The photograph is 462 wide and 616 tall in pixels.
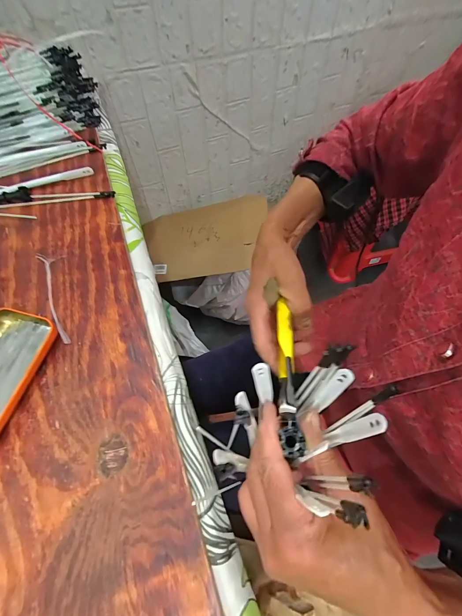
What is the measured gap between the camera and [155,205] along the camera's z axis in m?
1.060

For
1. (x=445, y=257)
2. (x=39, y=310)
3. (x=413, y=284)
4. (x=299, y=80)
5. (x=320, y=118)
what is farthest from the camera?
(x=320, y=118)

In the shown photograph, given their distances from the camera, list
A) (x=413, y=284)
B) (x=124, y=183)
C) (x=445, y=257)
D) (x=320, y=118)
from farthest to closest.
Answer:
(x=320, y=118) > (x=124, y=183) > (x=413, y=284) > (x=445, y=257)

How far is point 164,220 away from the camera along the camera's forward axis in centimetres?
103.6

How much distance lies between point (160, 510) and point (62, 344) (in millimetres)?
193

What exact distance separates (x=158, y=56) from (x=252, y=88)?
303 millimetres

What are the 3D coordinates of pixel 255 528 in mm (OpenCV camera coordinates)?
(17, 158, 199)

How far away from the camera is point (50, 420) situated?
268 millimetres

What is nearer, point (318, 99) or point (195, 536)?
point (195, 536)

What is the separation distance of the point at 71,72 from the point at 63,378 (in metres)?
0.592

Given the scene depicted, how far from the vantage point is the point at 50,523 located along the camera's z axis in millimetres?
232

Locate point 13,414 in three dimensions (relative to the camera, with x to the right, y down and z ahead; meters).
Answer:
(-0.211, 0.104, 0.270)

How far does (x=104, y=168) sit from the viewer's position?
1.459ft

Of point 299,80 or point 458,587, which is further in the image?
point 299,80

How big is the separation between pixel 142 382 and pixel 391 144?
36.3 centimetres

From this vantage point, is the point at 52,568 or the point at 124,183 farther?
the point at 124,183

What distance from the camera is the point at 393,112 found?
29.8cm

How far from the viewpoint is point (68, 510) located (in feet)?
0.773

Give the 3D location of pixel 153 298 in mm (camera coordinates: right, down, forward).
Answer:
(-99, -13, 357)

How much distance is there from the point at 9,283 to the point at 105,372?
0.182 meters

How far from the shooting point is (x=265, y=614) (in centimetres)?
37.3

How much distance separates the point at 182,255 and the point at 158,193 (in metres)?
0.306

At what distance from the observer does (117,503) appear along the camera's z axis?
0.781 ft
